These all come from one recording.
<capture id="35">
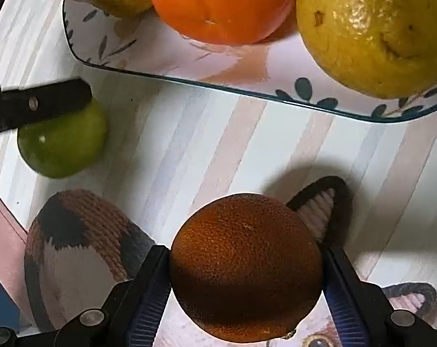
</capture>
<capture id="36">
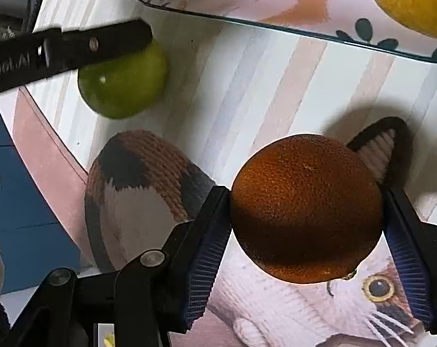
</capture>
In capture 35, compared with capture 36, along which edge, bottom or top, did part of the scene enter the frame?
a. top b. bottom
a.
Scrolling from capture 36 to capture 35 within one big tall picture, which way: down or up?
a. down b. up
b.
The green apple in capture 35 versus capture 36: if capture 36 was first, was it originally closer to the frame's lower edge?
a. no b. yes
a.
